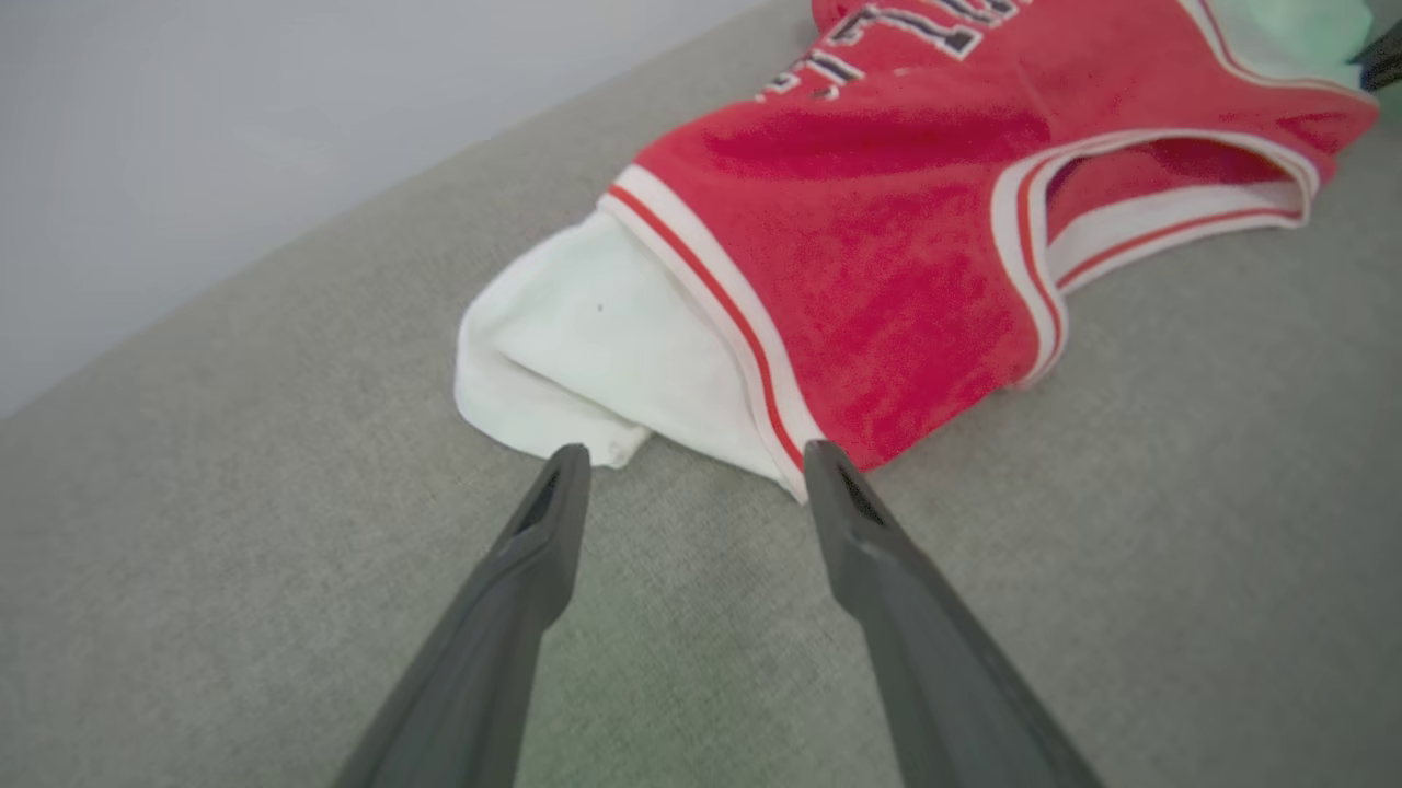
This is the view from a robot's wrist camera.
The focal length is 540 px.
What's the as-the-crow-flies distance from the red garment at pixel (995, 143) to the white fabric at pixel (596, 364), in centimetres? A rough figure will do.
Somewhere around 16 centimetres.
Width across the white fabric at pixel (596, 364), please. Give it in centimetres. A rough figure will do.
The white fabric at pixel (596, 364): about 9 centimetres.
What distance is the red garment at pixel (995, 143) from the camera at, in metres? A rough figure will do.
Its depth is about 0.19 metres.
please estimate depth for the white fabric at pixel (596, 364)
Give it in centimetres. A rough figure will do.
Roughly 17 centimetres.
